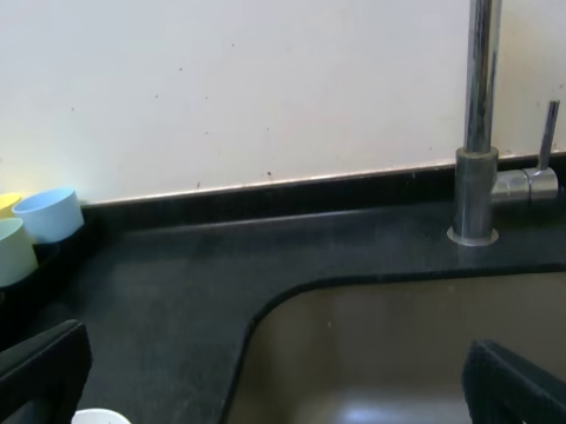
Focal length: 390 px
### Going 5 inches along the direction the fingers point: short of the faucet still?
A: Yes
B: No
A

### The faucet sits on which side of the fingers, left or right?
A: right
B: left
A

